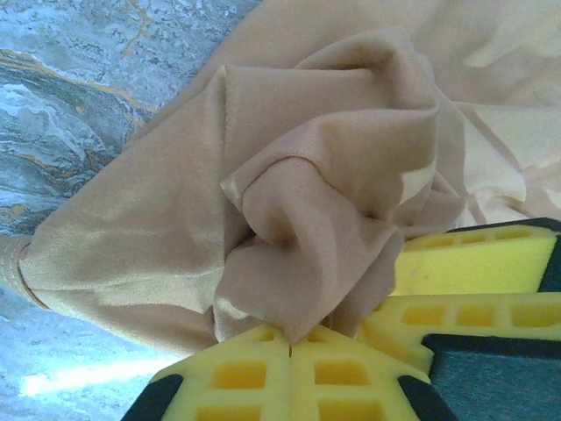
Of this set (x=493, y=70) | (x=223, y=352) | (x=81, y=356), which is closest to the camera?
(x=223, y=352)

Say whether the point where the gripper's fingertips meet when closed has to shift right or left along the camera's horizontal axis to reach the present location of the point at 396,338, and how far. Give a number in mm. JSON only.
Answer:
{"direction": "right", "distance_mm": 24}

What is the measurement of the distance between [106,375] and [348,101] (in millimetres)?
134

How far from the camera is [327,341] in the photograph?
3.02 inches

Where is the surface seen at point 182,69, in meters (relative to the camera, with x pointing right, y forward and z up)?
(-0.039, 0.131, 0.054)

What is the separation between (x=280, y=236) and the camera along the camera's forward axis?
0.10 m

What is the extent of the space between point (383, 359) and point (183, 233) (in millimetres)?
78

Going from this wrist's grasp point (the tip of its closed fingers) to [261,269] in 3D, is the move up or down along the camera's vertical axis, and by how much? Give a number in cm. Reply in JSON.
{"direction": "up", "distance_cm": 1.8}

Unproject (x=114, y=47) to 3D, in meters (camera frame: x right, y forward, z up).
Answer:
(-0.059, 0.119, 0.057)

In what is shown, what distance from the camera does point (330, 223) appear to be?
0.306 ft

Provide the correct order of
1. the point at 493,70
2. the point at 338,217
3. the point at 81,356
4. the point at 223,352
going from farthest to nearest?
the point at 493,70, the point at 81,356, the point at 338,217, the point at 223,352

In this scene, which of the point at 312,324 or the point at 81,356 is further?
the point at 81,356

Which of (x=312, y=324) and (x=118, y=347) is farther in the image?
(x=118, y=347)

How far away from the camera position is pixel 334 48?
0.12 m

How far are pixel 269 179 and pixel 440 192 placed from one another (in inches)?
4.01

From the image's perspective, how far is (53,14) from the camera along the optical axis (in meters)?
0.11

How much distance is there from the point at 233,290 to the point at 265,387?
0.04 m

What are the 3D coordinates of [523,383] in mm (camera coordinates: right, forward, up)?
(43, 61, -31)

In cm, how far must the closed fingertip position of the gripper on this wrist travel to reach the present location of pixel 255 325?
1.0

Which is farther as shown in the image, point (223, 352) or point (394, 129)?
point (394, 129)

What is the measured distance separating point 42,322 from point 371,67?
142mm

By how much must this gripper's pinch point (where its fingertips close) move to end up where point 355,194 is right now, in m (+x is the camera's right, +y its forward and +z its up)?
(0.020, 0.013, 0.040)

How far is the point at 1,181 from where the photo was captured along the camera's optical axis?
0.11m

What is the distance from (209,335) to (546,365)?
0.11 meters

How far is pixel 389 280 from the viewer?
0.334 ft

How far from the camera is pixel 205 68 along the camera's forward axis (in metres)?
0.13

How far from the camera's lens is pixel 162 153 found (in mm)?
113
